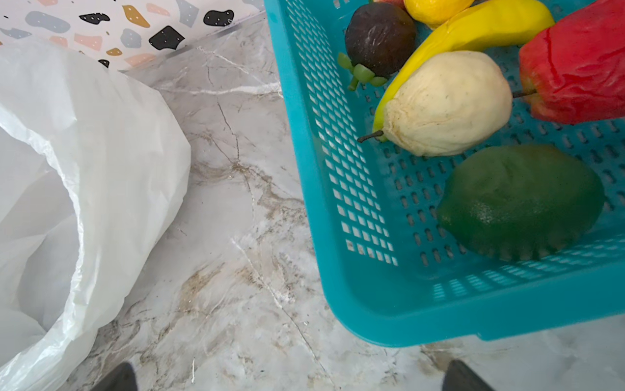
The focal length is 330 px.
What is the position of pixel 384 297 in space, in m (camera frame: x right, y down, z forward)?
(0.039, 0.053, 0.186)

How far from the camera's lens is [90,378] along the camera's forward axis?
34.7 cm

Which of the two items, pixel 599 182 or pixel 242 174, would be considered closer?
pixel 599 182

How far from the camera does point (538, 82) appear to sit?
0.223 m

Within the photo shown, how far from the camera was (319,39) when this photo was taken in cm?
32.1

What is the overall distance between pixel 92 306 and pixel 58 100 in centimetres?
16.2

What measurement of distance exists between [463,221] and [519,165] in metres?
0.042

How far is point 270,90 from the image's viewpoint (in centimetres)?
38.3

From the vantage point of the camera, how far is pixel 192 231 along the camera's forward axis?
0.358m

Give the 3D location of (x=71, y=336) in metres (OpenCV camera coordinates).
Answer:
(-0.203, 0.111, 0.267)

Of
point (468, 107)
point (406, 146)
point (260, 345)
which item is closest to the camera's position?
point (468, 107)

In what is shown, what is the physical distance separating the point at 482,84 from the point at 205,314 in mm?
294

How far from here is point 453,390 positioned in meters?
0.092

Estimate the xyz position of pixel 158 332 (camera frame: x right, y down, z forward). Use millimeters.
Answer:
(-159, 132, 332)

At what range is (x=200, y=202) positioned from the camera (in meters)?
0.369

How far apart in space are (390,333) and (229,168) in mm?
264

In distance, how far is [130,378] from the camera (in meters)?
0.089

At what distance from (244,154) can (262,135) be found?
0.028 m

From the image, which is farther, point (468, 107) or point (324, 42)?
point (324, 42)

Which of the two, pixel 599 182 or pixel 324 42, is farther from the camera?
pixel 324 42

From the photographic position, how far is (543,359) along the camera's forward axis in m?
0.217

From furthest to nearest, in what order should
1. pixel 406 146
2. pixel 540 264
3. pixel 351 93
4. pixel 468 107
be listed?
pixel 351 93 → pixel 406 146 → pixel 468 107 → pixel 540 264

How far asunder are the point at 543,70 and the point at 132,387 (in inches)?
10.28
